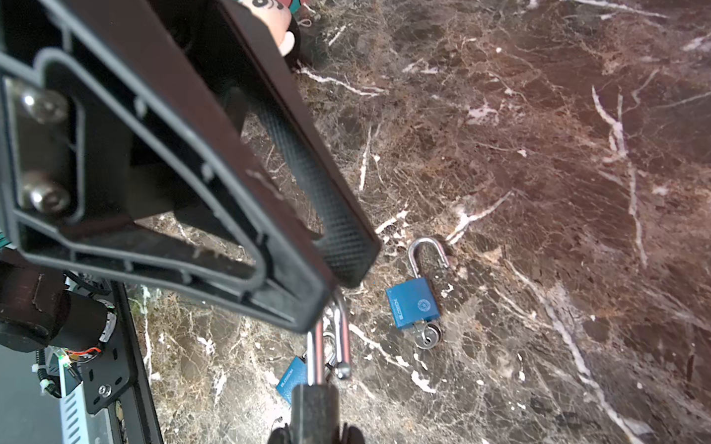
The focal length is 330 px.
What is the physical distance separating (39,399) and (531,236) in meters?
0.61

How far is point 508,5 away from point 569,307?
343 millimetres

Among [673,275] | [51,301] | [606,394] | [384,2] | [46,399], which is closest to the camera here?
[606,394]

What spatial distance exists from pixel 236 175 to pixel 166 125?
0.02 meters

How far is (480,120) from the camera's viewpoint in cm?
37.8

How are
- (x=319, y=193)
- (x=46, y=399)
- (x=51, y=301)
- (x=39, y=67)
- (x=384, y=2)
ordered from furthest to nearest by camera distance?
(x=384, y=2)
(x=46, y=399)
(x=51, y=301)
(x=319, y=193)
(x=39, y=67)

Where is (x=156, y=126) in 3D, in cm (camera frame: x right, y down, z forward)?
(-3.7, -1.7, 6.0)

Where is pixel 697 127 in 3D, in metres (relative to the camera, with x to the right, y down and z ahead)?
(0.266, -0.068, 0.313)

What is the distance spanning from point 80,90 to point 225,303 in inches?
1.95

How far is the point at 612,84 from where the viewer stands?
1.160ft

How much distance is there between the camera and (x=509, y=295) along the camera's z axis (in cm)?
28.8

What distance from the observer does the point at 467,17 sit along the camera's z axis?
45.6 cm

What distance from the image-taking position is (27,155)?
6.4 centimetres

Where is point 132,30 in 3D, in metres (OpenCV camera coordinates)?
(-0.041, -0.033, 0.059)

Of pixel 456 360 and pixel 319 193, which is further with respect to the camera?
pixel 456 360

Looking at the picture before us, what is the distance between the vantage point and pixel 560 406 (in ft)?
0.80

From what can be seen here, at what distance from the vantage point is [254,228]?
0.206ft

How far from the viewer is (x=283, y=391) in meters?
0.28

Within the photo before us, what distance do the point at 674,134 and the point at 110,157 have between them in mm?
397

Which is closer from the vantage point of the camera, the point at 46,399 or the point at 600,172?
the point at 600,172

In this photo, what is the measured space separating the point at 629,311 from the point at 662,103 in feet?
0.58

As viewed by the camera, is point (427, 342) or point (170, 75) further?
point (427, 342)

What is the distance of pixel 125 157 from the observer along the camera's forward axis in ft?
0.25
